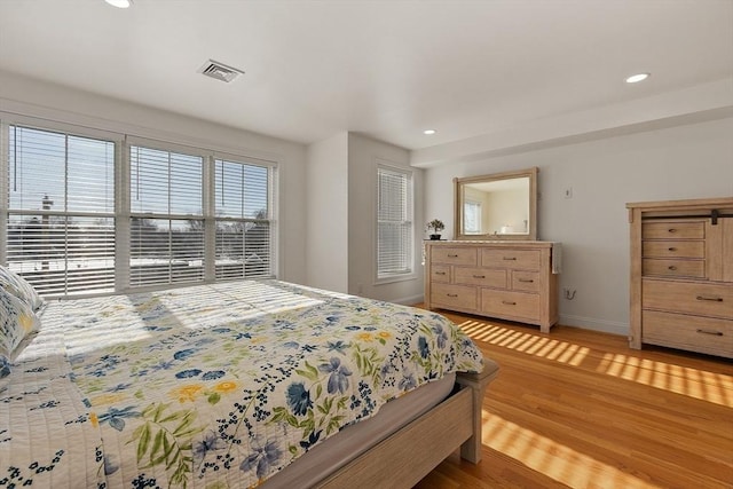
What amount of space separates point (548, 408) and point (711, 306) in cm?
195

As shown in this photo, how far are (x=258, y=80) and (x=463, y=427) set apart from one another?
111 inches

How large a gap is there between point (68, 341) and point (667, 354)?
4186 mm

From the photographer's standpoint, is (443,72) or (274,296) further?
(443,72)

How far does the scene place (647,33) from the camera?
2162 mm

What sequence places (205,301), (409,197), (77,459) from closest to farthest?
(77,459) < (205,301) < (409,197)

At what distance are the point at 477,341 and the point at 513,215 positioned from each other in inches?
70.0

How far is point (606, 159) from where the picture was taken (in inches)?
147

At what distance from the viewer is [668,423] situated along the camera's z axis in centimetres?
193

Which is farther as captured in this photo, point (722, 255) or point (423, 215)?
point (423, 215)

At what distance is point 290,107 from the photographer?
334 cm

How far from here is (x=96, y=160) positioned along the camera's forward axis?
311 centimetres

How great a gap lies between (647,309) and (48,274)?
5.27m

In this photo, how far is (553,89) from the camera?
9.73 ft

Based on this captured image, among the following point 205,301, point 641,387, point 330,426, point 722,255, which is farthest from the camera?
point 722,255

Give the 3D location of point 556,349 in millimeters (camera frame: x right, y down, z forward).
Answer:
(1749, 972, 3152)

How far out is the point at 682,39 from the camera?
222 centimetres

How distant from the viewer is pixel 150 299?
2.05 metres

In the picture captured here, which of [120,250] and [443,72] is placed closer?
[443,72]

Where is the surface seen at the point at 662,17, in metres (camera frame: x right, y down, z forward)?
(1.74, -1.33, 2.01)

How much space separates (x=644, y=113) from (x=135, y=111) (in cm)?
474

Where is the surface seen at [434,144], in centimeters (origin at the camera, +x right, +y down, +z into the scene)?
(94, -138, 473)

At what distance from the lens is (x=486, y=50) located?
235 centimetres
